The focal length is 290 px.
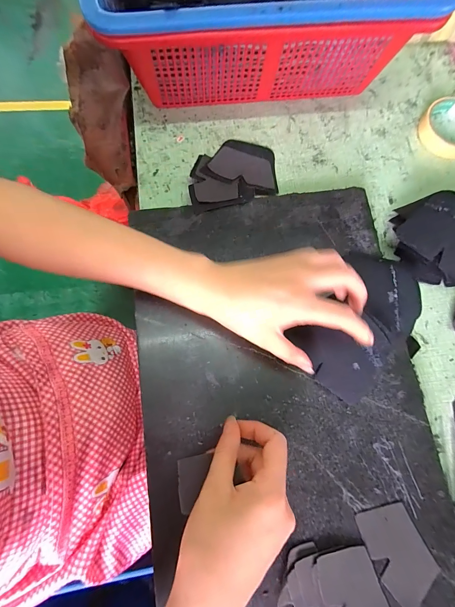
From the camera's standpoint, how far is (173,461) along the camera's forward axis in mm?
286

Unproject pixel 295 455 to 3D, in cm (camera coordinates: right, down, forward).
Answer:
(7.0, 15.4, 28.9)

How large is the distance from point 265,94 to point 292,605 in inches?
23.07

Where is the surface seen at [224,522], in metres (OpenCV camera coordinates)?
(-0.002, 0.150, 0.196)

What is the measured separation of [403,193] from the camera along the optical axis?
1.288 ft

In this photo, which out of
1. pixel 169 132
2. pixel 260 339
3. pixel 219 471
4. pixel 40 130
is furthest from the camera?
pixel 40 130

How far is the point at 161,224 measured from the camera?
13.50 inches

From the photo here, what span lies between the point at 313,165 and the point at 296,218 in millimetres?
107

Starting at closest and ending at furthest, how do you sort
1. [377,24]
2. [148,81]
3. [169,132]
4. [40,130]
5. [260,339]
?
1. [260,339]
2. [377,24]
3. [148,81]
4. [169,132]
5. [40,130]

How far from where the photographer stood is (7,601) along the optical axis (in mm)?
320

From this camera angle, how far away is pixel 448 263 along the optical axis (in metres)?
0.33

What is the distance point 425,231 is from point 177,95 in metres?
0.36

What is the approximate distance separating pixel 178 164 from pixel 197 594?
0.43m

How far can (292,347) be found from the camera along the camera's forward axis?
265mm

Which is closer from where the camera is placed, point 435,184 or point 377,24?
point 377,24

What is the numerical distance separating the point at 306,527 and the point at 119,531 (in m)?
0.23

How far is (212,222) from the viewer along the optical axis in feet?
1.13

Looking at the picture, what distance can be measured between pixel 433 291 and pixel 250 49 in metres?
0.37

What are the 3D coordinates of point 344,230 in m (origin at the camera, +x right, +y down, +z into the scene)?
(0.146, -0.090, 0.348)

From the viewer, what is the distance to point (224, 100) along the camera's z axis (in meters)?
0.40

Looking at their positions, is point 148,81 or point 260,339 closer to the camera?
point 260,339

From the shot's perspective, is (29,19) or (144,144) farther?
(29,19)

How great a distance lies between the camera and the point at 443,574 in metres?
0.27
